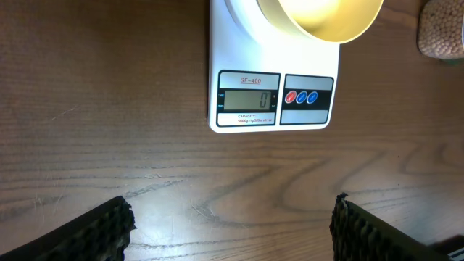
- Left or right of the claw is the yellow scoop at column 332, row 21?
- Right.
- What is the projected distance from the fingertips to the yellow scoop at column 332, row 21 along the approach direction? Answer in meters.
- 0.181m.
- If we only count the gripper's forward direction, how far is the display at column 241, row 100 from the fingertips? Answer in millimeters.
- 154mm.
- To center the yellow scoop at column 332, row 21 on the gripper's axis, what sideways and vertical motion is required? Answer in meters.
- 0.096m right, 0.068m up.
